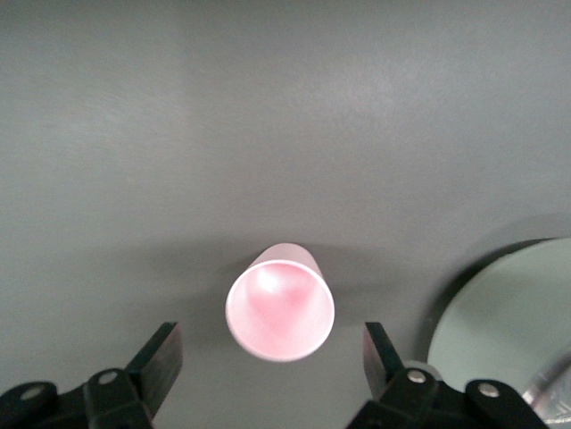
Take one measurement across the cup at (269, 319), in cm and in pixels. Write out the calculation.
True size ≈ 7.7 cm
Edges: (243, 347), (319, 270)
Apparent size = √((319 − 243)² + (347 − 270)²) = 108 px
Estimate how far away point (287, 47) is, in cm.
28.6
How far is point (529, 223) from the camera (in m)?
0.30
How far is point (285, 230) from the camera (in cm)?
31.3
